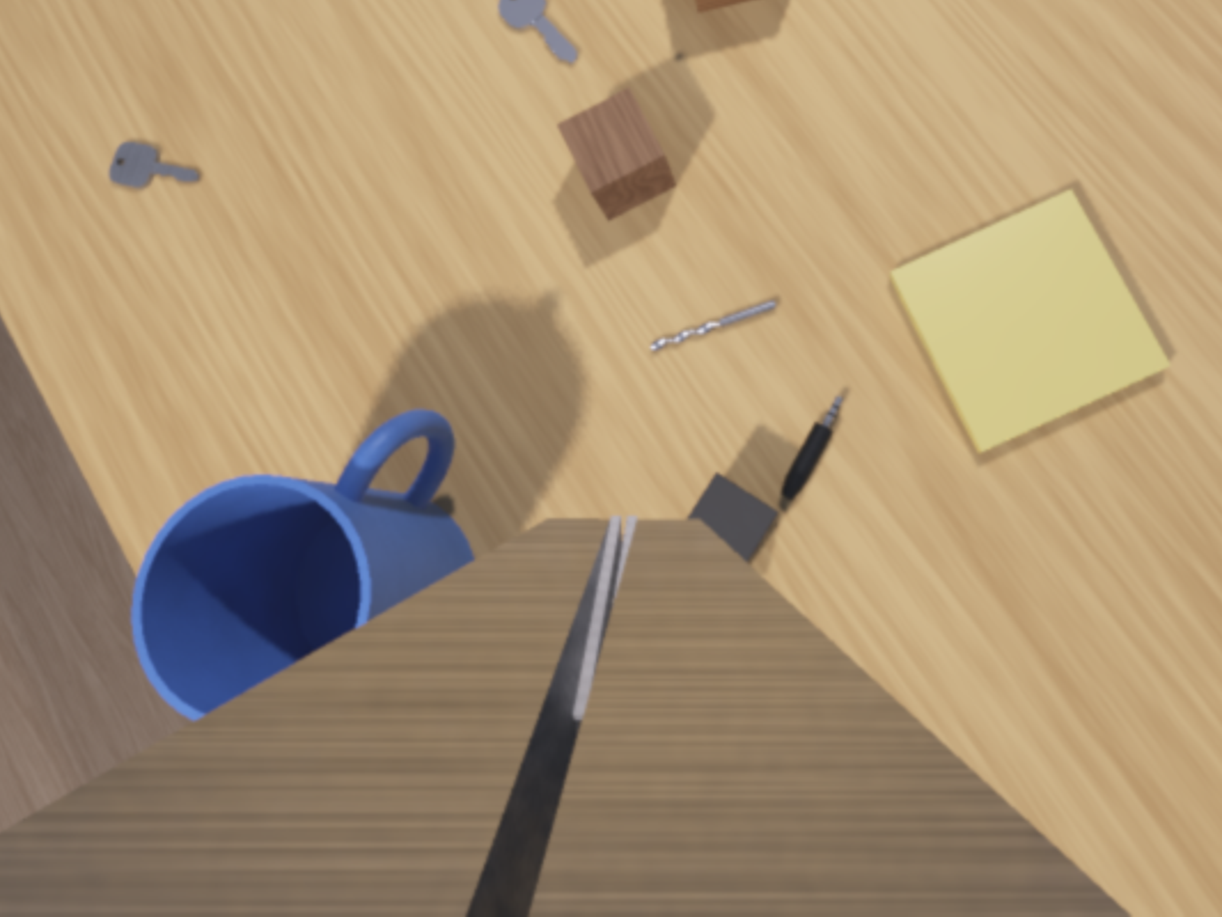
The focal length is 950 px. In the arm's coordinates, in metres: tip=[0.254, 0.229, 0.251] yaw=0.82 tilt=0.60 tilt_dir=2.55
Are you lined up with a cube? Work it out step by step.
Cube: at (734, 516)
Spot straight below the gripper: (761, 558)
Gap right in the image ~ -0.008 m
Gap up in the image ~ 0.016 m
Image right, in the arm's axes = (cos(yaw), sin(yaw)) = (cos(0.82), sin(0.82)) = (0.682, 0.731)
Image up, in the arm's axes = (-sin(yaw), cos(yaw)) = (-0.731, 0.682)
Move = gap right * image right + gap up * image up = -0.008 * (0.682, 0.731) + 0.016 * (-0.731, 0.682) = (-0.017, 0.005) m
Target = tip + move = (0.254, 0.229) + (-0.017, 0.005) = (0.237, 0.234) m
Length of the move = sqrt((-0.017)**2 + 0.005**2) = 0.018 m
Lined up (within 0.02 m)? 0.018 < 0.02, so yes
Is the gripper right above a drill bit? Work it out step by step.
Drill bit: at (721, 322)
Spot straight below the gripper: (761, 558)
Gap right in the image ~ -0.016 m
Gap up in the image ~ 0.097 m
Image right, in the arm's axes = (cos(yaw), sin(yaw)) = (cos(0.82), sin(0.82)) = (0.682, 0.731)
Image up, in the arm's axes = (-sin(yaw), cos(yaw)) = (-0.731, 0.682)
Move = gap right * image right + gap up * image up = -0.016 * (0.682, 0.731) + 0.097 * (-0.731, 0.682) = (-0.082, 0.054) m
Target = tip + move = (0.254, 0.229) + (-0.082, 0.054) = (0.172, 0.283) m
Length of the move = sqrt((-0.082)**2 + 0.054**2) = 0.098 m
Lined up (within 0.02 m)? 0.098 >= 0.02, so no
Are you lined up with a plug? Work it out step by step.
Plug: at (810, 452)
Spot straight below the gripper: (761, 558)
Gap right in the image ~ 0.021 m
Gap up in the image ~ 0.041 m
Image right, in the arm's axes = (cos(yaw), sin(yaw)) = (cos(0.82), sin(0.82)) = (0.682, 0.731)
Image up, in the arm's axes = (-sin(yaw), cos(yaw)) = (-0.731, 0.682)
Move = gap right * image right + gap up * image up = 0.021 * (0.682, 0.731) + 0.041 * (-0.731, 0.682) = (-0.016, 0.043) m
Target = tip + move = (0.254, 0.229) + (-0.016, 0.043) = (0.238, 0.272) m
Length of the move = sqrt((-0.016)**2 + 0.043**2) = 0.046 m
Lined up (within 0.02 m)? 0.046 >= 0.02, so no
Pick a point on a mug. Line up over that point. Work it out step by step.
Mug: at (290, 567)
Spot straight below the gripper: (761, 558)
Gap right in the image ~ -0.190 m
Gap up in the image ~ -0.004 m
Image right, in the arm's axes = (cos(yaw), sin(yaw)) = (cos(0.82), sin(0.82)) = (0.682, 0.731)
Image up, in the arm's axes = (-sin(yaw), cos(yaw)) = (-0.731, 0.682)
Move = gap right * image right + gap up * image up = -0.190 * (0.682, 0.731) + (-0.004) * (-0.731, 0.682) = (-0.127, -0.142) m
Target = tip + move = (0.254, 0.229) + (-0.127, -0.142) = (0.127, 0.087) m
Length of the move = sqrt((-0.127)**2 + (-0.142)**2) = 0.191 m
Lined up already (within 0.02 m)? 0.191 >= 0.02, so no
